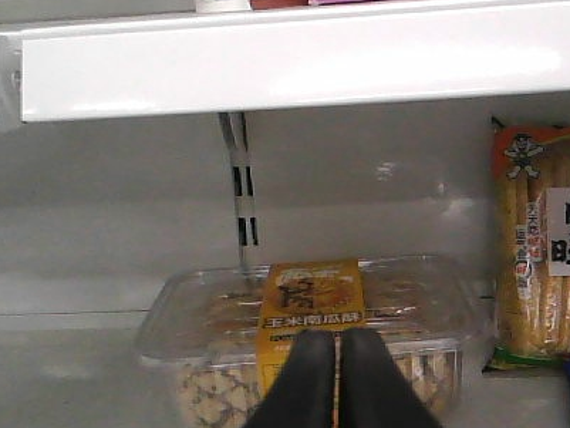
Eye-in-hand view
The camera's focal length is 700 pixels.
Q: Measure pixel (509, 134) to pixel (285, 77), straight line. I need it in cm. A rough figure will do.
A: 38
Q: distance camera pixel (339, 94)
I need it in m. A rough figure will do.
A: 0.23
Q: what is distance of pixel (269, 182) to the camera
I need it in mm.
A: 643
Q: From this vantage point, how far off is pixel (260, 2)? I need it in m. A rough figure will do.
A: 0.36
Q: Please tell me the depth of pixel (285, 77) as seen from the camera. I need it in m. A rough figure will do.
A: 0.23
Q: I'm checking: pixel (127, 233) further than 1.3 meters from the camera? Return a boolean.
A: false
